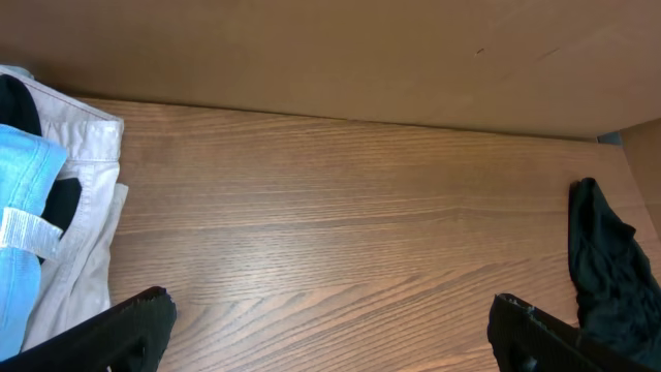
> Give the depth of the surface at (318,95) relative to the camera.
445mm
> Give the depth of the surface at (65,342) relative to the camera.
62mm
> Give the depth of the surface at (79,224) relative to the camera.
304mm
> Give the depth of the surface at (24,309) relative to the camera.
220mm
> Give the depth of the surface at (634,302) relative to the camera.
662mm
